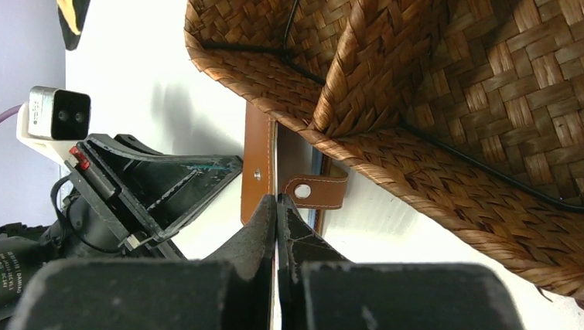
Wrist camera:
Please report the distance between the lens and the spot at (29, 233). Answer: 27.1cm
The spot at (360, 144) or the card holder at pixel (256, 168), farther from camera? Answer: the card holder at pixel (256, 168)
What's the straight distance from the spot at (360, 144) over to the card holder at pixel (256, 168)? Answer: 8.0cm
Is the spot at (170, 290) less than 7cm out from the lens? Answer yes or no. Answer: yes
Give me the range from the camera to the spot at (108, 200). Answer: 25.0cm
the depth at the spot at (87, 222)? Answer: 25.8cm
